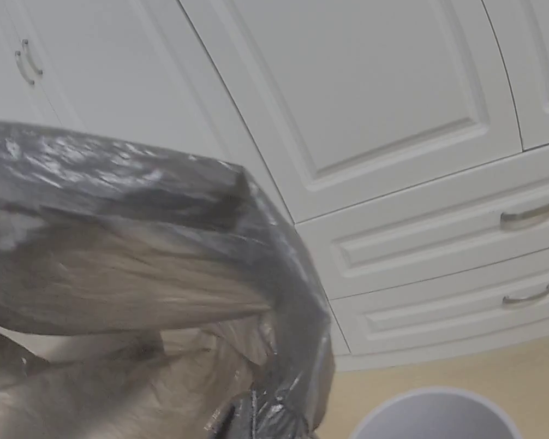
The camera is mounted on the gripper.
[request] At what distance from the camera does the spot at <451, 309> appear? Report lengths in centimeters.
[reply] 49.9 centimeters.
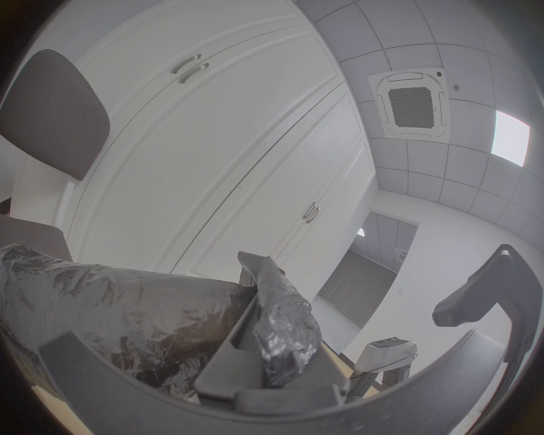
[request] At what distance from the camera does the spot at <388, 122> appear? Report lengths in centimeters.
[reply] 134.8 centimeters.
